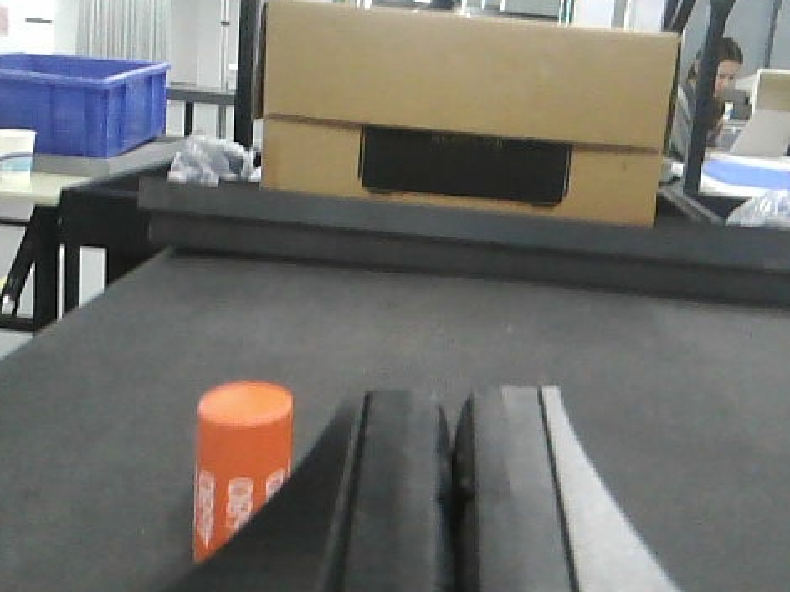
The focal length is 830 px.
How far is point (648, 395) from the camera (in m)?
0.663
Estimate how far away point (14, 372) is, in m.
0.615
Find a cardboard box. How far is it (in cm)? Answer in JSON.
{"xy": [353, 77], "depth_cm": 91.9}
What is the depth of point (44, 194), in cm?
135.8
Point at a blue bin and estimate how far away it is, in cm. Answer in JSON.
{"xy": [91, 106], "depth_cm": 150.5}
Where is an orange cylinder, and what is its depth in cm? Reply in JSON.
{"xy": [243, 415], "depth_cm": 39.7}
